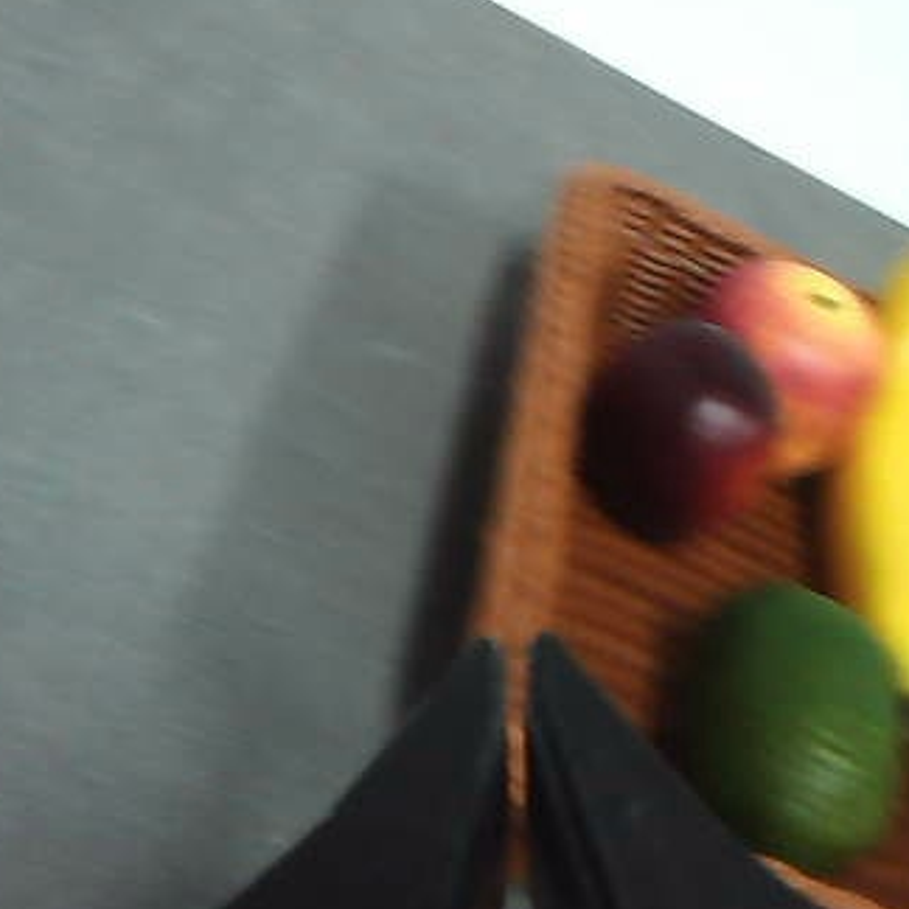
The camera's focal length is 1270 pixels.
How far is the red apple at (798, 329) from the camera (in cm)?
43.2
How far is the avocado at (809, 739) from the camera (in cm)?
29.9
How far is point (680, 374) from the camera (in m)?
0.374
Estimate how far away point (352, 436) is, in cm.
38.0
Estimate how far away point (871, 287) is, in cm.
67.4
